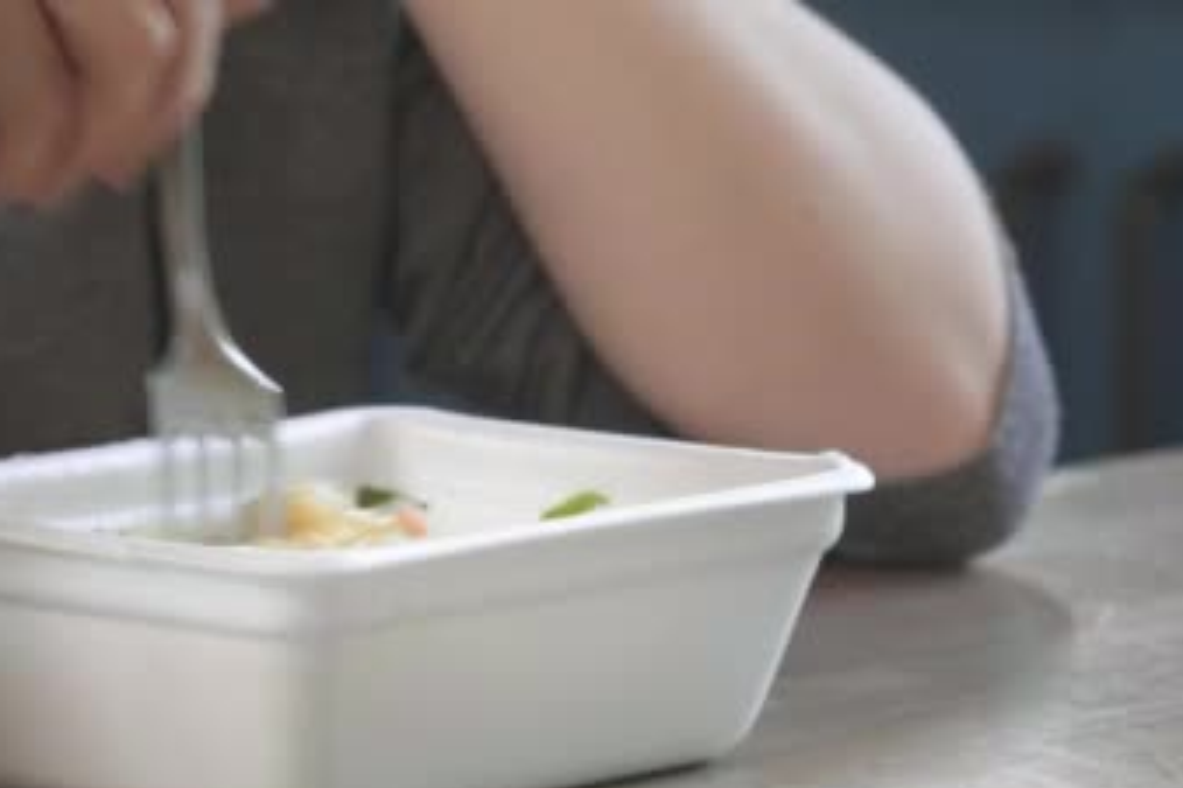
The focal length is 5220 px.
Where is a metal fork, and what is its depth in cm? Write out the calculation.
Location: (204, 379)
Edge pixels: (183, 134), (225, 537)
Size in pixels = sqrt((225 - 183)^2 + (537 - 134)^2) = 405 px
Actual size ≈ 7.9 cm
Distance from the camera = focal length * actual size / size in pixels = 5220 * 7.9 / 405 = 101.8 cm
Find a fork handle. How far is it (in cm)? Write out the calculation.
Location: (187, 250)
Edge pixels: (180, 138), (194, 355)
Size in pixels = sqrt((194 - 180)^2 + (355 - 138)^2) = 217 px
Actual size ≈ 4.2 cm
Distance from the camera = focal length * actual size / size in pixels = 5220 * 4.2 / 217 = 101.0 cm
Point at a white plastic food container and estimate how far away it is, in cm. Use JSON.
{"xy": [337, 628], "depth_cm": 91.3}
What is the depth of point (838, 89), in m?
1.24
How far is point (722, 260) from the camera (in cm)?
121.3
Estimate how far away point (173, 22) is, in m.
0.97
